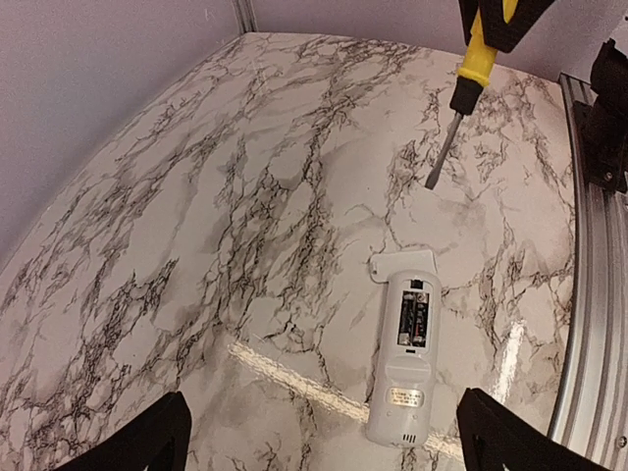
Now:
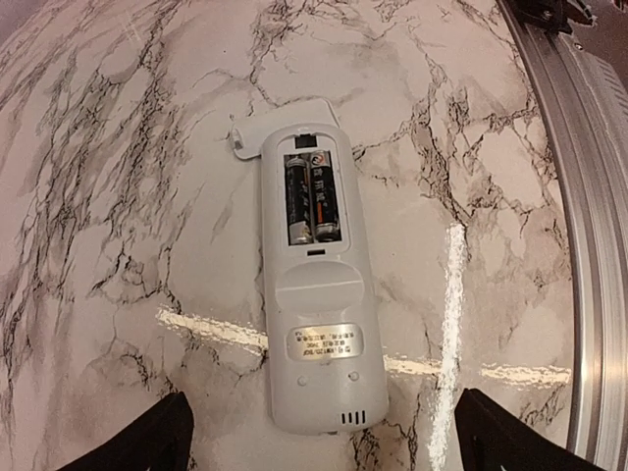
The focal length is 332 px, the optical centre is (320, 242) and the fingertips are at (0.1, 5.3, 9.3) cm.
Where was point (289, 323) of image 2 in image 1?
[389, 384]
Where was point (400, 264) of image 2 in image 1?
[452, 364]
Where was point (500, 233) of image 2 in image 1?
[517, 356]
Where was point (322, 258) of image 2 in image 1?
[412, 355]
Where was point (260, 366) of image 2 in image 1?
[364, 403]
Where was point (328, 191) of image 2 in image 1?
[423, 318]
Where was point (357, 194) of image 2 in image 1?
[438, 320]
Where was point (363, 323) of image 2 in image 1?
[426, 392]
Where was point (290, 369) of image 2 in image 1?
[384, 406]
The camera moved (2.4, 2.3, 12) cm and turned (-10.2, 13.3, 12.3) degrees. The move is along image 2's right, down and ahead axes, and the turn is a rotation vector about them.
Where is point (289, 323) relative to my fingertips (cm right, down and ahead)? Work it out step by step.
In image 1: (389, 384)
Lens distortion: too large to triangulate
Depth: about 11.9 cm
Right of the camera = (x - centre x) * depth / focal length = (289 - 320) * 11.9 / 332 = -1.1 cm
Down from the camera = (y - centre y) * depth / focal length = (323 - 242) * 11.9 / 332 = 2.9 cm
From the fingertips = (right, down, depth) - fingertips = (-1.1, 2.9, 11.9) - (0.1, 5.3, 9.3) = (-1.2, -2.4, 2.6) cm
Is that point where the fingertips would close? no
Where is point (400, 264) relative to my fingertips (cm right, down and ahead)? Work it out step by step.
In image 1: (452, 364)
Lens distortion: too large to triangulate
Depth: about 14.8 cm
Right of the camera = (x - centre x) * depth / focal length = (400 - 320) * 14.8 / 332 = 3.6 cm
Down from the camera = (y - centre y) * depth / focal length = (264 - 242) * 14.8 / 332 = 1.0 cm
From the fingertips = (right, down, depth) - fingertips = (3.6, 1.0, 14.8) - (0.1, 5.3, 9.3) = (3.5, -4.3, 5.5) cm
Is that point where the fingertips would close? no
